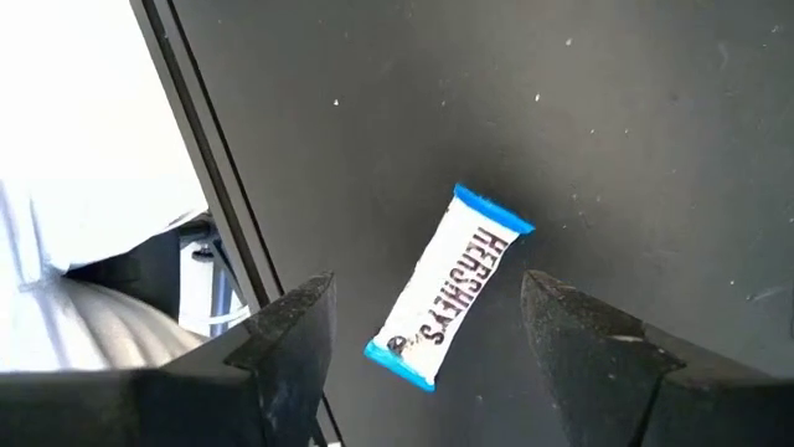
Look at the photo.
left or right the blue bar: Right.
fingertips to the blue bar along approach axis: 4.1 cm.
